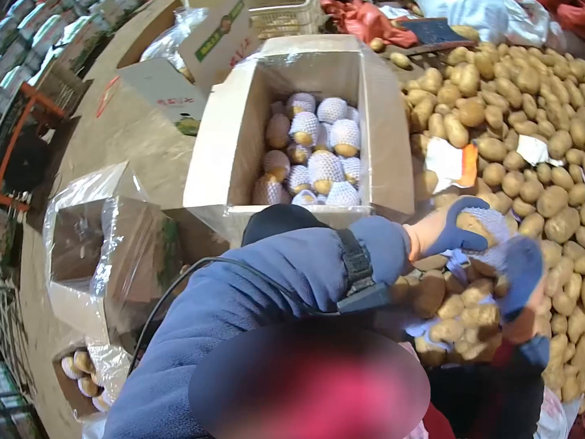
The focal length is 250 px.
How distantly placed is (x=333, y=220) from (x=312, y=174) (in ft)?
0.690

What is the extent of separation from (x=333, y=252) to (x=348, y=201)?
0.315 m

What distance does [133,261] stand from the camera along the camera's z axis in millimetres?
578

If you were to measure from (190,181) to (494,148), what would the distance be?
0.865 metres

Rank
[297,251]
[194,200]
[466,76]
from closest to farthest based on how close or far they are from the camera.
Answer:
[297,251] → [194,200] → [466,76]

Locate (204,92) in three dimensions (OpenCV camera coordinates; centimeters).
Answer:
(-28.1, -40.1, 68.6)

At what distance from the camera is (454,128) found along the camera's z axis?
61.0cm

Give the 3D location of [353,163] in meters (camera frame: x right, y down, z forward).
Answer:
(0.165, -0.154, 0.662)

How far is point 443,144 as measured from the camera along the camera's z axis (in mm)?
652

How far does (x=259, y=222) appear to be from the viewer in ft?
1.371

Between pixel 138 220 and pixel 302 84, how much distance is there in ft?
2.010

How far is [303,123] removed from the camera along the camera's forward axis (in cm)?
65.4

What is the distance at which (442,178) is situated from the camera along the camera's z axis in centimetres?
63.0

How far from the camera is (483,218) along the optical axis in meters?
0.284

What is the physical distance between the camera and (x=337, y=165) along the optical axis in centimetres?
63.9

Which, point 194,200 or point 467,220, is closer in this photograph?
point 467,220

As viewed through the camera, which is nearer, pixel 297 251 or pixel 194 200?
pixel 297 251

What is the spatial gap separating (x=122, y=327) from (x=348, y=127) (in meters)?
0.871

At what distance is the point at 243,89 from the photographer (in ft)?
1.877

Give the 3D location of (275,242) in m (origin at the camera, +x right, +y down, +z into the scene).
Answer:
(-0.021, 0.027, 0.300)

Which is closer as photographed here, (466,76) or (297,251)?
(297,251)

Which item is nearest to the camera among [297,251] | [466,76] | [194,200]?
[297,251]

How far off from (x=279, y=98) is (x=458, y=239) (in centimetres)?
63.4
